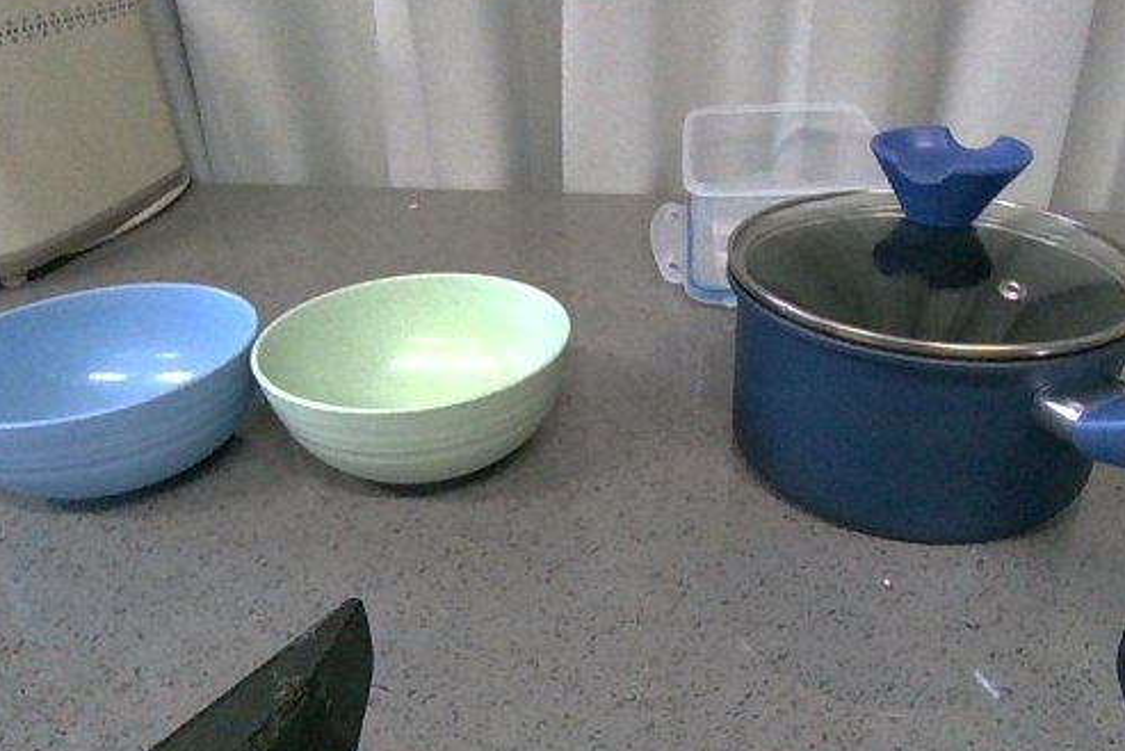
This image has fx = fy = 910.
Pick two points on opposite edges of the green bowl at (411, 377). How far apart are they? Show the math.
True span: about 12.5 cm
Edges: (259, 378), (560, 378)
Span in pixels = 560 - 259 = 301 px
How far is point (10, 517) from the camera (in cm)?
37.7
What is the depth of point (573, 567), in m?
0.349
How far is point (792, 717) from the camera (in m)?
0.286
